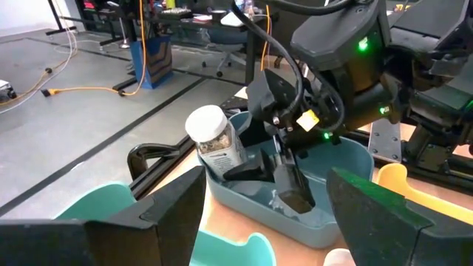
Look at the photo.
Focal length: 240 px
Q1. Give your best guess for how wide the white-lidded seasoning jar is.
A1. I'd put it at 4.6cm.

